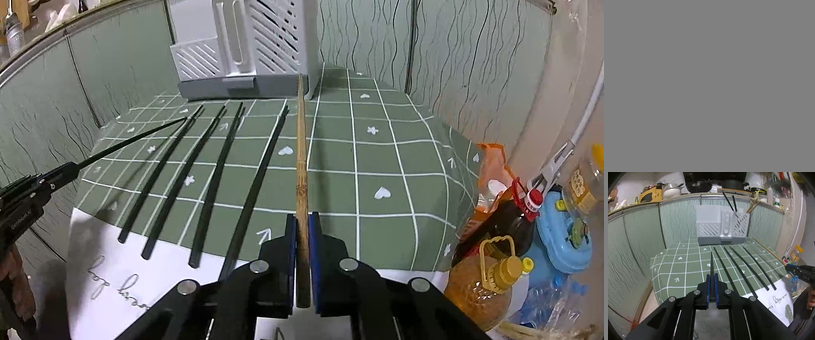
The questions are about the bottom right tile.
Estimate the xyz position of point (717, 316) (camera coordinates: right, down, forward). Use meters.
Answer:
(0.012, 0.116, 0.125)

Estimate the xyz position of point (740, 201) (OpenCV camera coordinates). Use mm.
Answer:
(253, -495, 532)

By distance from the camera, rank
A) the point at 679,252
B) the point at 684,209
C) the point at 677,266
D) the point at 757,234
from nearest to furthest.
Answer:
the point at 677,266 → the point at 679,252 → the point at 684,209 → the point at 757,234

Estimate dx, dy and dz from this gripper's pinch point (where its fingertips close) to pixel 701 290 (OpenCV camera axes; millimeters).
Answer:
(-11, 3, -45)

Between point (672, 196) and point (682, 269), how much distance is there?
74.4 centimetres

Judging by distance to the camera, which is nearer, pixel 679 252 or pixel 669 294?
pixel 669 294

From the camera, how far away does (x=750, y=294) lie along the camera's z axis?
165mm

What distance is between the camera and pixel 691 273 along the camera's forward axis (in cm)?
22.1

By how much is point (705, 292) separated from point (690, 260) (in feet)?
0.666

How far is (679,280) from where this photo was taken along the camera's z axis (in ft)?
0.643

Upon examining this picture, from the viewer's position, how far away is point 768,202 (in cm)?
53.6

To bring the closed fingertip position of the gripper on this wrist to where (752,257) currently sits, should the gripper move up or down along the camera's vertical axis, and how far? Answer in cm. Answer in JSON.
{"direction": "up", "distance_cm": 3.4}

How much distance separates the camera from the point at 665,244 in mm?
822

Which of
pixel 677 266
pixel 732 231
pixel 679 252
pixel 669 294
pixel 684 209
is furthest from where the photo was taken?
pixel 684 209

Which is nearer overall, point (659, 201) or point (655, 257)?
point (655, 257)

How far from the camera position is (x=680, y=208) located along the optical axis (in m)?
0.596

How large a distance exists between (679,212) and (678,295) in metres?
0.726

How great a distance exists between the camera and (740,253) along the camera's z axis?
12.43 inches

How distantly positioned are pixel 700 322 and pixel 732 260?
218mm

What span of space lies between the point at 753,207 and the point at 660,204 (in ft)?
2.738

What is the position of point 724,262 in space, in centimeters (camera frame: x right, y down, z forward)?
(4.3, 1.8, 26.3)

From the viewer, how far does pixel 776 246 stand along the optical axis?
0.719 m

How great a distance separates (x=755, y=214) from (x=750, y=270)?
0.614m

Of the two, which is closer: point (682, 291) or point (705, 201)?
point (682, 291)

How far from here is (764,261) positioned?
10.78 inches

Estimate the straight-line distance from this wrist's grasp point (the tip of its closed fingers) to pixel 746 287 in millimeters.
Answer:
115

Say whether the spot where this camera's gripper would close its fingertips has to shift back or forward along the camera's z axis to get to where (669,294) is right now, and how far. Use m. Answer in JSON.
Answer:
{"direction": "forward", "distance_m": 0.030}
